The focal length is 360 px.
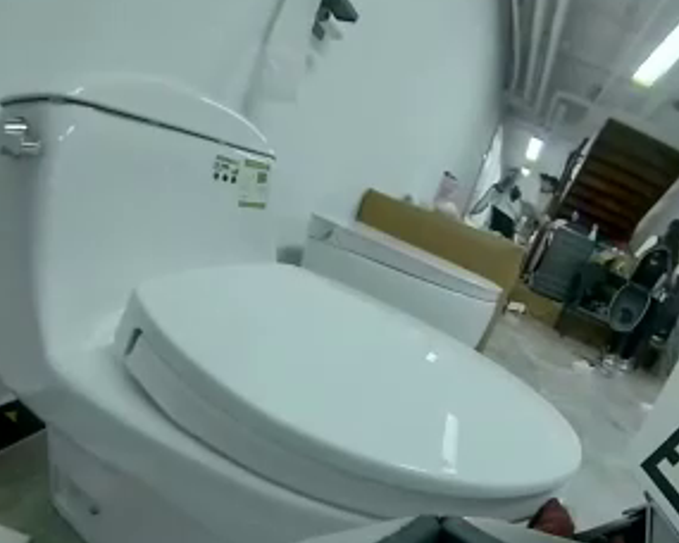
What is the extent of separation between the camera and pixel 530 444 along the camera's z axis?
255 mm

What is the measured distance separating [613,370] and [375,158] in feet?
9.09

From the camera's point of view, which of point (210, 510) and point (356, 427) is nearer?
point (356, 427)

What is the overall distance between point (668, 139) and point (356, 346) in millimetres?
4764

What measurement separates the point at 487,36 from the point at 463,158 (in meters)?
1.22

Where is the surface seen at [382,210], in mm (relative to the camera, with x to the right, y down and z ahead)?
(202, -300, 1776)

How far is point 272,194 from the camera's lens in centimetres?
62.5

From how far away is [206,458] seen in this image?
0.785ft

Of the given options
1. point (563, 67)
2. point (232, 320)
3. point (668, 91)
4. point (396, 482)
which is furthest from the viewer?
point (563, 67)

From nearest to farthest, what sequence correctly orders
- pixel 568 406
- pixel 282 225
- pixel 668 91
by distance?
pixel 282 225 < pixel 568 406 < pixel 668 91

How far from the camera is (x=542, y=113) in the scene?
13.471 ft

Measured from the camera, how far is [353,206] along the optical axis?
1782mm

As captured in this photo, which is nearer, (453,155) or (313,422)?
(313,422)

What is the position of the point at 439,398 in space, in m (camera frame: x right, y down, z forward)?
(0.086, 0.113, 0.295)

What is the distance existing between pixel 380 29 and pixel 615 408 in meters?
2.37

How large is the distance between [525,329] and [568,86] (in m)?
2.96

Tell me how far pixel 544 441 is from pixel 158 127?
1.766 feet

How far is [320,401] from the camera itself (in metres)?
0.24

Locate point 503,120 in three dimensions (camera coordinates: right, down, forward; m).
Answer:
(2.105, -2.147, 4.485)

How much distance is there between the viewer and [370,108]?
1.54m

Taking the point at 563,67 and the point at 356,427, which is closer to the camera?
the point at 356,427

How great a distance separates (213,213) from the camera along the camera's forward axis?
1.754 feet

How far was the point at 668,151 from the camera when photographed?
317.4cm
